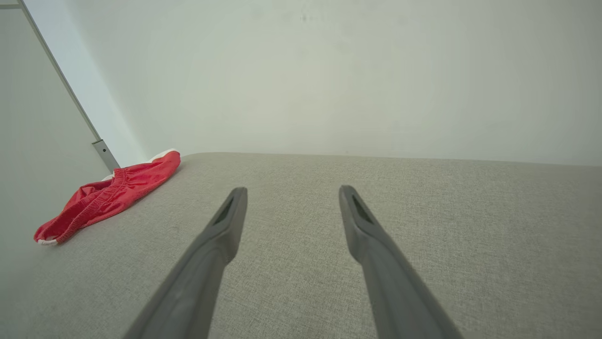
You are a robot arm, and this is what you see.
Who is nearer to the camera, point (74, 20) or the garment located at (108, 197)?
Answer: The nearer one is the garment located at (108, 197).
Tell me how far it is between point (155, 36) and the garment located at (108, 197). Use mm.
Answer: roughly 576 mm
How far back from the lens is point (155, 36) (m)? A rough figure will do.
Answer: It's 0.70 m away.
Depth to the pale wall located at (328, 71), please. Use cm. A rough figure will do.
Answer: Maybe 52 cm.
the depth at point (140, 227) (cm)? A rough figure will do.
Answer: The depth is 32 cm.
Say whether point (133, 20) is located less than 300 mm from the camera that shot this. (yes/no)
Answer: no
